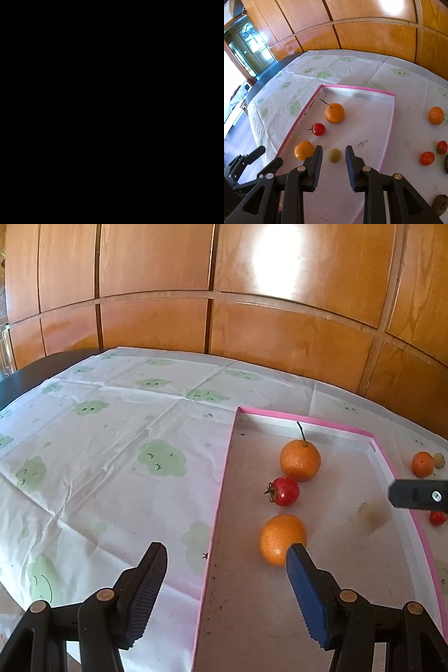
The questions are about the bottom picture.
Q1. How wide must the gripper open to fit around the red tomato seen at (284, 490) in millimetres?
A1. 28

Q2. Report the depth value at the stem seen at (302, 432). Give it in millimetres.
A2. 283

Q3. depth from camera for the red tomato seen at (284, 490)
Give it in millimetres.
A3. 196

